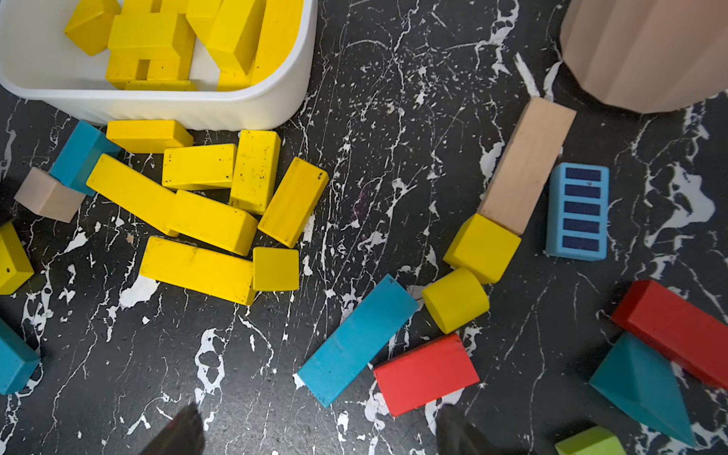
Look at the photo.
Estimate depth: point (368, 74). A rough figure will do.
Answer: 0.27 meters
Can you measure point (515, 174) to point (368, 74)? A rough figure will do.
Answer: 0.13 meters
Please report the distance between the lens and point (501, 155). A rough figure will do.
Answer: 0.25 meters
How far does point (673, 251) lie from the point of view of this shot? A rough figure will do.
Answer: 0.24 meters
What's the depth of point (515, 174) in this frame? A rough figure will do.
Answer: 0.23 meters
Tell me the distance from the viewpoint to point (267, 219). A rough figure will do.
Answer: 0.23 meters
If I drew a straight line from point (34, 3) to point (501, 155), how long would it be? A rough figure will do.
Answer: 0.38 meters
